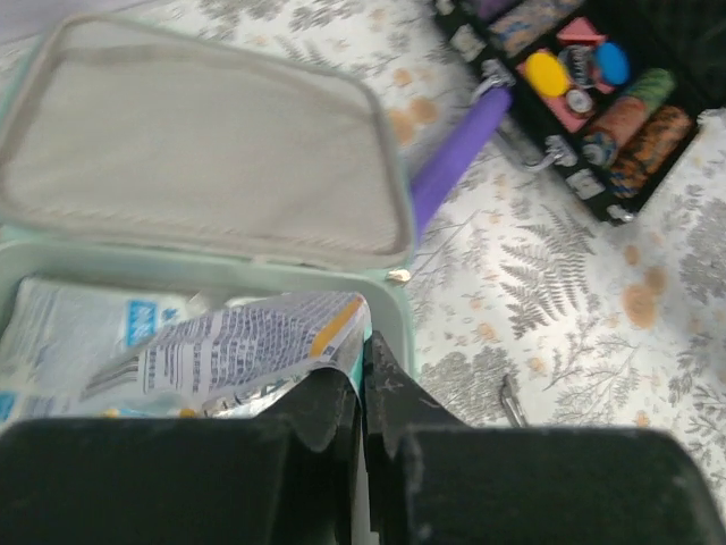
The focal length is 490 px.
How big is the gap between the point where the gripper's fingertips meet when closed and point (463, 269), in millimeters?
306

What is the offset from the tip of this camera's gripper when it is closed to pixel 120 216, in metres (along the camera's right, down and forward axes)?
(-0.130, -0.051, 0.114)

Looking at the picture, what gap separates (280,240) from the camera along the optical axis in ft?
0.948

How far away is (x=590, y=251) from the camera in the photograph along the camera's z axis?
0.499m

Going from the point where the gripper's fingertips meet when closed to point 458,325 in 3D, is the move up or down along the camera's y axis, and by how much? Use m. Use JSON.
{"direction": "down", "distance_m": 0.026}

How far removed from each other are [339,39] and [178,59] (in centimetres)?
17.3

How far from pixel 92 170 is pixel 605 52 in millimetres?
540

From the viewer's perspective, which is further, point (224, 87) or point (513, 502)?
point (224, 87)

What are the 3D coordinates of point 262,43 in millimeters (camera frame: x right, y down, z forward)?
(-88, -200, 427)

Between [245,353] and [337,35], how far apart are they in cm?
41.3

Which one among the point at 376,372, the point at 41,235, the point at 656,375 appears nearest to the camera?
the point at 376,372

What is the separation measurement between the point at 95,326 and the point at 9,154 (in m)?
0.106

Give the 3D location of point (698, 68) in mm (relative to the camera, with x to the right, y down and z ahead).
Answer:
(390, -237, 559)

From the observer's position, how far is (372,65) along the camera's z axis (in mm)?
463

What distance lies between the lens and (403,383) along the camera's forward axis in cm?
9.8

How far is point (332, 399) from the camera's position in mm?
89

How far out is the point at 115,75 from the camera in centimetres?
32.5

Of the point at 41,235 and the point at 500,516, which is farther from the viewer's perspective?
the point at 41,235

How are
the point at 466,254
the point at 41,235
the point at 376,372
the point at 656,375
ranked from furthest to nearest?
the point at 656,375
the point at 466,254
the point at 41,235
the point at 376,372

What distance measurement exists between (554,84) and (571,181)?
0.103 metres

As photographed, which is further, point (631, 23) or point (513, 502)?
point (631, 23)

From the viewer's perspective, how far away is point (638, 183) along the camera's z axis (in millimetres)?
496

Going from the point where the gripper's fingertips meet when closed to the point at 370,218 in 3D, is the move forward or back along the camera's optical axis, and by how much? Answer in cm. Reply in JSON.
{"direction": "forward", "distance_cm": 17.9}

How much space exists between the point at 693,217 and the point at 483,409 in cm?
37.6

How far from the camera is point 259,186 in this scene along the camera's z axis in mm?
315

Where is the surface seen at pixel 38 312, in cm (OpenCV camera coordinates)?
(-19.4, 2.4, 29.1)

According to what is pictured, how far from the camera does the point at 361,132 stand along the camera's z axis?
0.392m
